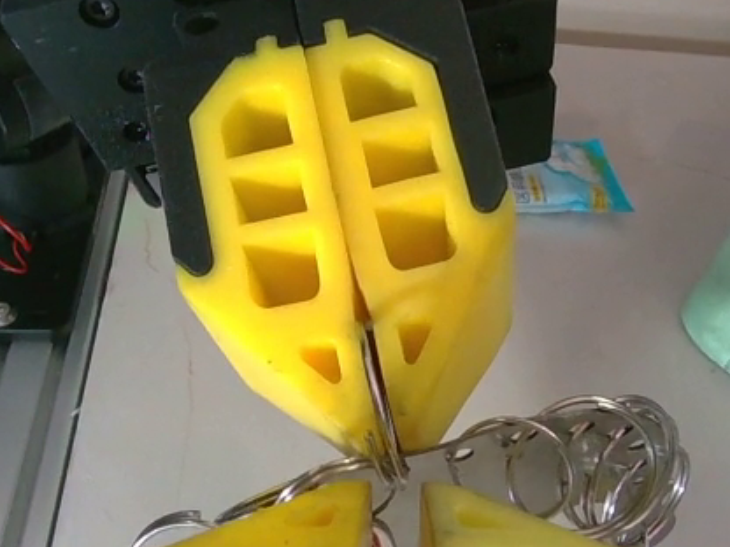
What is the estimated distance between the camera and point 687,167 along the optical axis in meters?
0.563

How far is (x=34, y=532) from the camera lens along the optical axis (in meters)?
0.318

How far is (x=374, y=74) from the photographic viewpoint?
0.354ft

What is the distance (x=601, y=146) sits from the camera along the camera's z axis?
54.3cm

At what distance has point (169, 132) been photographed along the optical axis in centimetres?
10.7

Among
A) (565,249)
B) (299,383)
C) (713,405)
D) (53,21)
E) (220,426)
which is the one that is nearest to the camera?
(299,383)

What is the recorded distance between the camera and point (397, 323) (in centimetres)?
9.6

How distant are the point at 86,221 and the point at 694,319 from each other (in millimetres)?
385

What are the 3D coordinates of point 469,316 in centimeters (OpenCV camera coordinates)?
(1.5, 0.6, 9.6)

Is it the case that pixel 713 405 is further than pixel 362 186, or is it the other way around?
pixel 713 405

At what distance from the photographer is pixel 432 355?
0.311ft

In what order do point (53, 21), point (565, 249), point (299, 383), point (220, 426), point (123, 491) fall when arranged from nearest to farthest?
1. point (299, 383)
2. point (53, 21)
3. point (123, 491)
4. point (220, 426)
5. point (565, 249)

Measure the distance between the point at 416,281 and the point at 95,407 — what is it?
31.1 centimetres

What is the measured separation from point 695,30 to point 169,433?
700 mm

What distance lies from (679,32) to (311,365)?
789 millimetres

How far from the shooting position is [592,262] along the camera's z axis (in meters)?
0.473

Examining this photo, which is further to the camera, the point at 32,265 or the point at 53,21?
the point at 32,265

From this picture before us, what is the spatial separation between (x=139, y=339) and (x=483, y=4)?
0.310 meters

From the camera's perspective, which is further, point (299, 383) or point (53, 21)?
point (53, 21)

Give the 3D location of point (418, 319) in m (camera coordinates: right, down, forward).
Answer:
(0.008, 0.006, 0.096)

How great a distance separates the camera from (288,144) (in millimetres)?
113

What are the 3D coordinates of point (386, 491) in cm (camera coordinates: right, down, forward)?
(0.3, 3.0, 9.5)

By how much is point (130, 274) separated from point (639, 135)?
0.432 m
